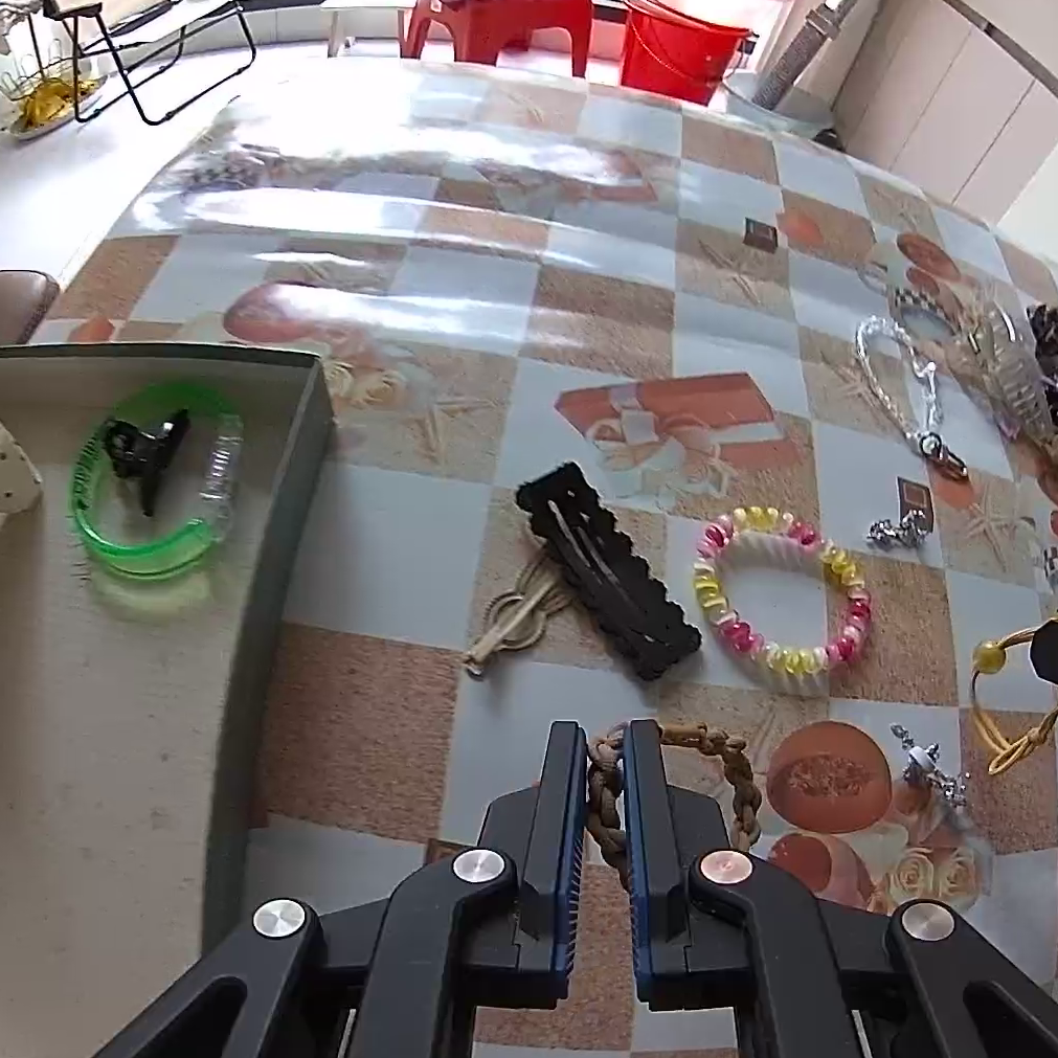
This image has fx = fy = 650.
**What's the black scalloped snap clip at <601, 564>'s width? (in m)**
0.026 m

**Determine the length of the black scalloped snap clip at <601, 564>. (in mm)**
78 mm

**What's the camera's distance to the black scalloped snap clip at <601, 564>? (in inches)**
8.7 in

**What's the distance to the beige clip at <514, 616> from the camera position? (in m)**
0.212 m

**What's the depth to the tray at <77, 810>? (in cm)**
15.0 cm

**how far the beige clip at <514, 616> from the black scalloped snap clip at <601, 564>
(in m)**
0.035 m

